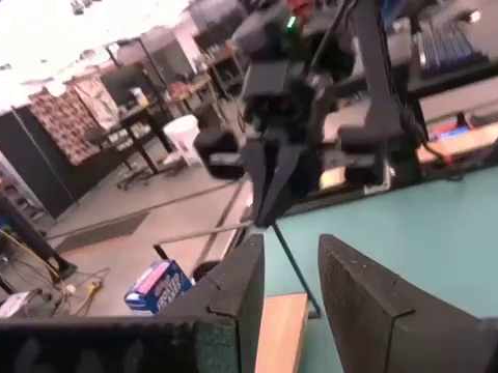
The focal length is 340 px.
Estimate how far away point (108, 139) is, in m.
5.271
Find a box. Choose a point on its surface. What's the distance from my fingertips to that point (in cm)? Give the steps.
Where the fingertips would meet: pixel (292, 248), depth ≈ 11.0 cm
Box: pixel (162, 284), depth ≈ 44.1 cm
Ahead = object depth - fingertip depth = 44.1 - 11.0 = 33.1 cm
Right of the fingertips ≈ -14.0 cm
Down from the fingertips ≈ 10.6 cm
Straight-line distance = √(ahead² + right² + down²) = √(33.1² + (-14.0)² + 10.6²) = 37.5 cm
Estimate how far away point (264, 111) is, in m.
0.314
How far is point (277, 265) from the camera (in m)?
0.620
